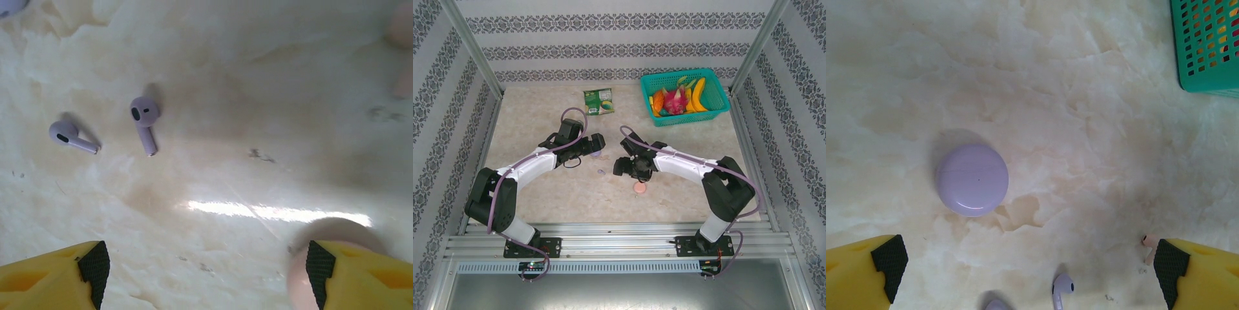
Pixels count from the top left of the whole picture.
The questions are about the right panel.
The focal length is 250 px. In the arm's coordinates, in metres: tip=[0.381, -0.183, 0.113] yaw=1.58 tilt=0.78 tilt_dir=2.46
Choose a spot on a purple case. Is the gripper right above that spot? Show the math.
Purple case: pixel (972, 180)
Going straight down, the gripper lands at: (955, 220)
Offset right in the image ≈ 0.004 m
Offset up in the image ≈ 0.028 m
Image right, in the arm's axes = (cos(yaw), sin(yaw)) = (cos(1.58), sin(1.58)) = (-0.009, 1.000)
Image up, in the arm's axes = (-sin(yaw), cos(yaw)) = (-1.000, -0.009)
Move = offset right × image right + offset up × image up = 0.004 × (-0.009, 1.000) + 0.028 × (-1.000, -0.009) = (-0.028, 0.004) m
Goal = tip + move = (0.381, -0.183) + (-0.028, 0.004) = (0.353, -0.179) m
Length of the move = √((-0.028)² + 0.004²) = 0.028 m
Lined up (within 0.02 m)? 0.028 ≥ 0.02, so no
